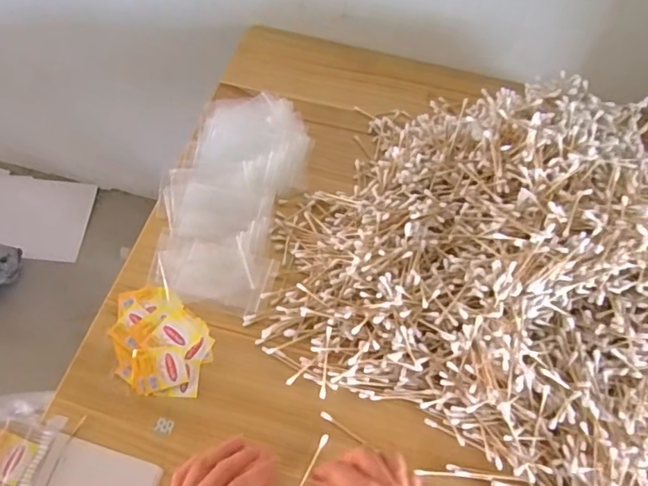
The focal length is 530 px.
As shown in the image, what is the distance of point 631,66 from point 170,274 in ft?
2.267

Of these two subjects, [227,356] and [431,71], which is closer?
[227,356]

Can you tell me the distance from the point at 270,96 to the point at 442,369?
1.437 ft

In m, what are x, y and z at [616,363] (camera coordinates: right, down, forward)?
(0.291, 0.122, 0.562)

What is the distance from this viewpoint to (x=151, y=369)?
0.536 meters

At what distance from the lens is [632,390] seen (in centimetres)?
55.0

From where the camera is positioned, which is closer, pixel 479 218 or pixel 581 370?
pixel 581 370

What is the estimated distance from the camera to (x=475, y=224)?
61.4 centimetres

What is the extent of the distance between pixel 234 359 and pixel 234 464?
12.6 cm

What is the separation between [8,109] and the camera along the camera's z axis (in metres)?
2.065

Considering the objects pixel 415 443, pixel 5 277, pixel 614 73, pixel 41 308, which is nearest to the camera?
pixel 415 443

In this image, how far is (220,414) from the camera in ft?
1.730

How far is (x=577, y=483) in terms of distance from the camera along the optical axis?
0.517 meters

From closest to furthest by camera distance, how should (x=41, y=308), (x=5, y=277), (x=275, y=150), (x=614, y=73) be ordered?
(x=275, y=150), (x=614, y=73), (x=5, y=277), (x=41, y=308)

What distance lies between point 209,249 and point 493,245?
319 mm

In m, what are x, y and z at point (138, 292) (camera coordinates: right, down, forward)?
(-0.214, 0.058, 0.589)

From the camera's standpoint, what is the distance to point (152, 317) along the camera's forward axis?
0.568m

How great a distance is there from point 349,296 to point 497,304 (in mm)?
149

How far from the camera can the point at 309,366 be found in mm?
558

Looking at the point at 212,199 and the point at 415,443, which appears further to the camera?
the point at 212,199

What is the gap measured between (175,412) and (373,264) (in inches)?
10.26

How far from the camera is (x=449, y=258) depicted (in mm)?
591

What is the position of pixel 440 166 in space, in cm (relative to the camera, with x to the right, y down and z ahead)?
(13.8, -9.2, 66.4)
